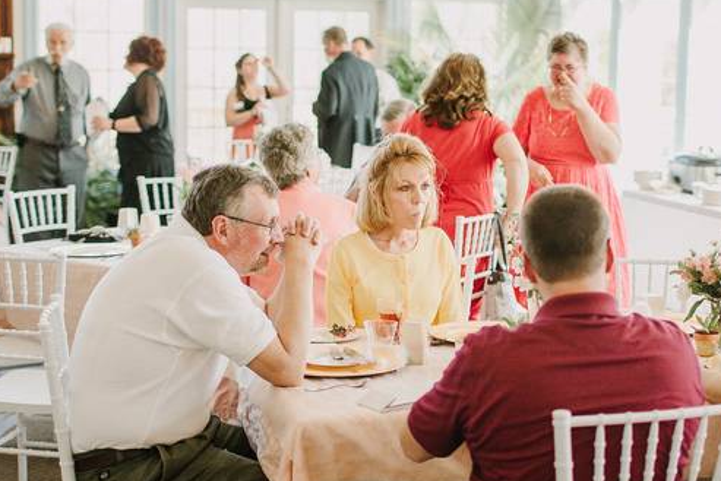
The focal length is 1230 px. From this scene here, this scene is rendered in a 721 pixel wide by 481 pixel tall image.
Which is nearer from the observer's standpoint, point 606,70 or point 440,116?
point 440,116

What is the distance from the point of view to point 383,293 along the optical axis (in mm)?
3483

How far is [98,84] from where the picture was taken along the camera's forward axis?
384 inches

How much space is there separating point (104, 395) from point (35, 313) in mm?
1922

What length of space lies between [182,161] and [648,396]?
816 centimetres

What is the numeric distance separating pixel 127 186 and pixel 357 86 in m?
1.92

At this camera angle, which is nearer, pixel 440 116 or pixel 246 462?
pixel 246 462

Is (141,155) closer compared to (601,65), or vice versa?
(141,155)

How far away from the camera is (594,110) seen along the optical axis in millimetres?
5140

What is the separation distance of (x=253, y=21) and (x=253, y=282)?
6.31m

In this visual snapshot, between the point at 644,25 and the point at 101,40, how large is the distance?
419 centimetres

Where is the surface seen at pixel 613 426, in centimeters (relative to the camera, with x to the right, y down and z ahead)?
(46, 33, 221)

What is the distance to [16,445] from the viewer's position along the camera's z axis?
4.64 m

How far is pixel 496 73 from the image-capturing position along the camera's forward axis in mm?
9381

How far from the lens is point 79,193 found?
26.2 feet

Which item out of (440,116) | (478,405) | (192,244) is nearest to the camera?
(478,405)

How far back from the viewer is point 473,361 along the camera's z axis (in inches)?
85.9

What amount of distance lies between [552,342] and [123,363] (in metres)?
1.04

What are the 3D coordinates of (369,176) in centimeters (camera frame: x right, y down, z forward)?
(3, -19, 357)

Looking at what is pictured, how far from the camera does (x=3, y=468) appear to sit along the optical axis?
4621mm

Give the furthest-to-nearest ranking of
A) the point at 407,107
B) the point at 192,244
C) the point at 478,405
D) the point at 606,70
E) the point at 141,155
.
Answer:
1. the point at 606,70
2. the point at 141,155
3. the point at 407,107
4. the point at 192,244
5. the point at 478,405

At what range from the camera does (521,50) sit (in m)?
9.51

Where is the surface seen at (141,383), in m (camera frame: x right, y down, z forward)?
(-0.48, 0.32, 2.75)
